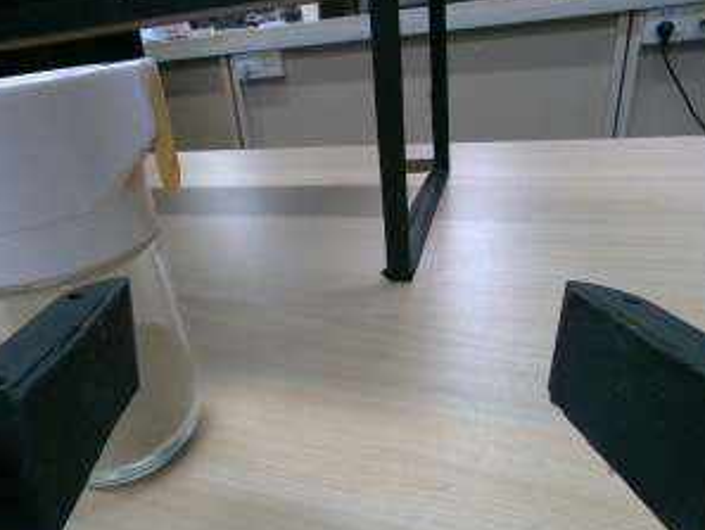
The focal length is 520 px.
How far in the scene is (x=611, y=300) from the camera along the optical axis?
0.305 feet

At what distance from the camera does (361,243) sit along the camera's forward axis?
433 millimetres

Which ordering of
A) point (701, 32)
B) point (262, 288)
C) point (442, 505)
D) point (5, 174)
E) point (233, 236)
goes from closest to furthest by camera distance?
point (5, 174) < point (442, 505) < point (262, 288) < point (233, 236) < point (701, 32)

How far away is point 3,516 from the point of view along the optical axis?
0.063m

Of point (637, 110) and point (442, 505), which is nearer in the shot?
point (442, 505)

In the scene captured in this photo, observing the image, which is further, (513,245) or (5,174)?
(513,245)

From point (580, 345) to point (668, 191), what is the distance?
0.465m

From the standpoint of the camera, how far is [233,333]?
314mm

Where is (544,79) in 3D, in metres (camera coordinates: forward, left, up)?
(1.460, -0.514, 0.501)

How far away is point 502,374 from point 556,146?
482 mm

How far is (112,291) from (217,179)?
1.992ft

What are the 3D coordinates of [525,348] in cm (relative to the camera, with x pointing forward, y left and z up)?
(28.4, -9.0, -4.4)

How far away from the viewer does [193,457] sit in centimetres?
22.1

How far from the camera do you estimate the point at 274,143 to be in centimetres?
171.7

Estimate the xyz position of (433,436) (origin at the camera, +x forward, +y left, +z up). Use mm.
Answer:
(228, -34, -74)

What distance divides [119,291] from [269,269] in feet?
1.023

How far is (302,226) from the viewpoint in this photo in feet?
1.575

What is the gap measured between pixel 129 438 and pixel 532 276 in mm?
270

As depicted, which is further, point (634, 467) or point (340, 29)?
point (340, 29)

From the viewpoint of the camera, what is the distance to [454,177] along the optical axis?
0.583 meters

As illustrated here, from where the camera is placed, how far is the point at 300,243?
0.443 m

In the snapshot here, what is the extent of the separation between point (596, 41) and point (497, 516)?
4.900 feet

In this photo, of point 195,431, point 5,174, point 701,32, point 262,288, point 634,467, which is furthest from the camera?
point 701,32
